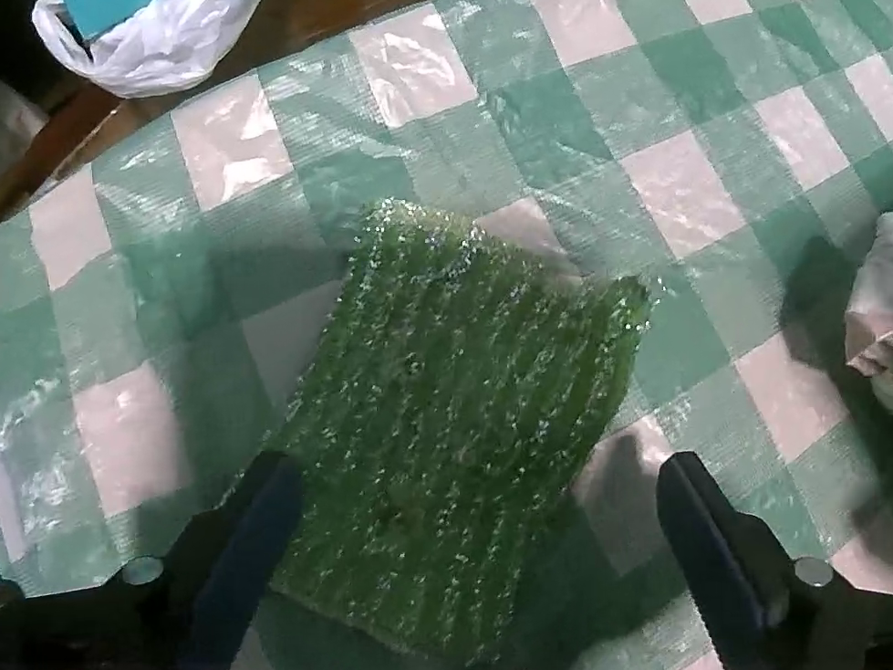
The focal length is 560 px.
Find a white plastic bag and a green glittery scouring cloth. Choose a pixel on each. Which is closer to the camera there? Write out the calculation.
White plastic bag: at (160, 30), depth ≈ 25.5 cm
Green glittery scouring cloth: at (461, 432), depth ≈ 13.2 cm
Comparison: 13.2 < 25.5
Closer to the camera: green glittery scouring cloth
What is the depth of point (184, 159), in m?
0.144
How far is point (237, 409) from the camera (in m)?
0.134
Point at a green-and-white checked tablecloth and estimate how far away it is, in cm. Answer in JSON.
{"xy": [661, 94], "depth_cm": 16.5}
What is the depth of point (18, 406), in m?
0.121
